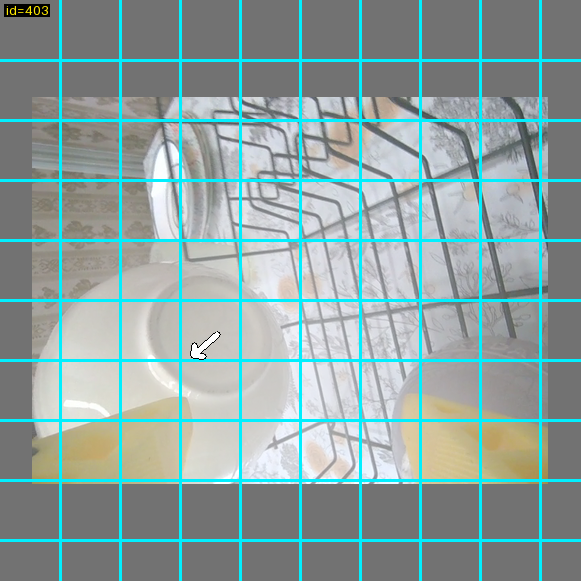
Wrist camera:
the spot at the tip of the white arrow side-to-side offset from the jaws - Left 0.03 m
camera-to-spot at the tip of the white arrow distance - 0.11 m
